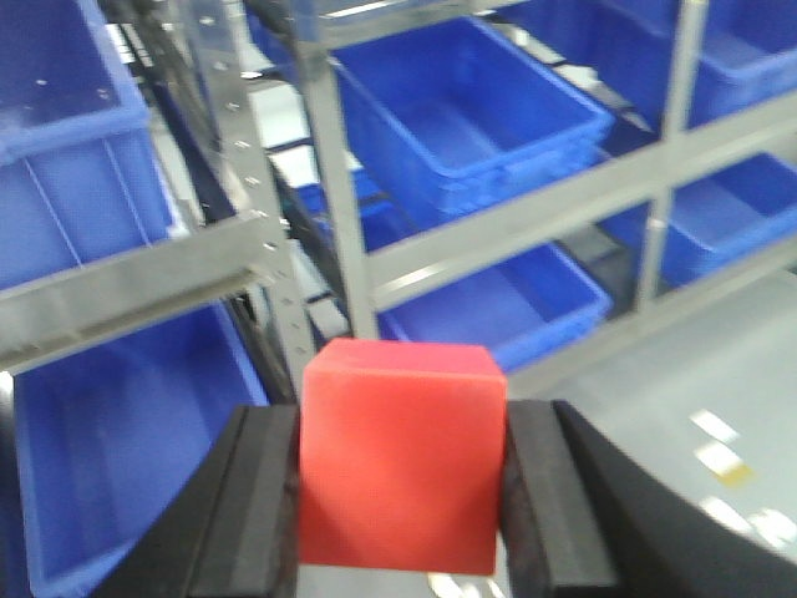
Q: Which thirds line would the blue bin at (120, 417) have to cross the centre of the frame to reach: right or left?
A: Right.
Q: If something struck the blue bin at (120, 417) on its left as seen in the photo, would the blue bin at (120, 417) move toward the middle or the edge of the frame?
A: The middle.
